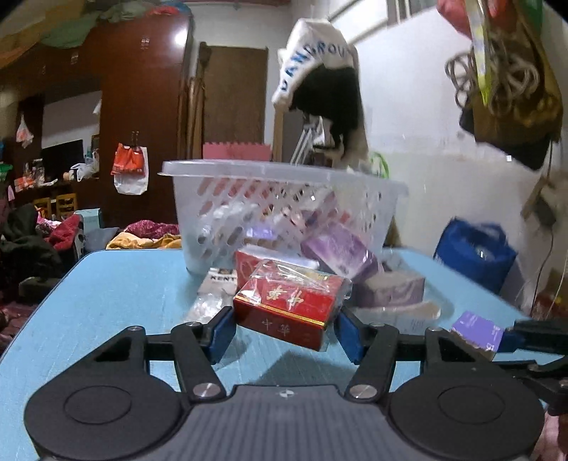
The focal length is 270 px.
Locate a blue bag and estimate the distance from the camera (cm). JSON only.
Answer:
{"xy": [476, 255], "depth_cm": 57.8}

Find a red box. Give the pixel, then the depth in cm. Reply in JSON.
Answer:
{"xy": [289, 306], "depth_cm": 14.0}

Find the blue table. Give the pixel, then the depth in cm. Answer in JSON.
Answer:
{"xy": [106, 294], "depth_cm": 22.9}

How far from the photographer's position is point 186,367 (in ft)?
0.23

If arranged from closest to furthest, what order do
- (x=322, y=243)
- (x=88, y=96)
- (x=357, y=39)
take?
(x=322, y=243)
(x=357, y=39)
(x=88, y=96)

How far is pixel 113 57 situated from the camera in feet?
5.04

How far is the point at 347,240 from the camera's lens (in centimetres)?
23.1

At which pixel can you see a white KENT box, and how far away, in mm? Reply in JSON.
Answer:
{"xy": [222, 278], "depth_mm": 264}

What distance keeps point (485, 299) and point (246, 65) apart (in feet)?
9.95

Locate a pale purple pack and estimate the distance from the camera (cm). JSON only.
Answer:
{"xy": [390, 289], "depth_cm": 23.5}

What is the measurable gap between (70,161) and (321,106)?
2.52m

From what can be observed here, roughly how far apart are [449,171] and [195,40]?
9.560 feet

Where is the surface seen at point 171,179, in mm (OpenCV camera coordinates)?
(-997, -646, 2144)

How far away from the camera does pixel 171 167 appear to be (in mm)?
241

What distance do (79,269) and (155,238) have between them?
91.7cm

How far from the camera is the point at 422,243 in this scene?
943 millimetres

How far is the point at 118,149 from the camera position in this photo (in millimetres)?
1871

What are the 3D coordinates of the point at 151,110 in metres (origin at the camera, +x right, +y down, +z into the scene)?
(-1.160, -1.246, 1.871)

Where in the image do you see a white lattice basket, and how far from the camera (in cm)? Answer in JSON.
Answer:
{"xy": [280, 209], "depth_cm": 27.2}

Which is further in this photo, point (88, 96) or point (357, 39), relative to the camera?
point (88, 96)

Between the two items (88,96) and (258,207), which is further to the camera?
(88,96)

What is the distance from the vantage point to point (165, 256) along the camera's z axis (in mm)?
339

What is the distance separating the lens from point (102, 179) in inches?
76.50
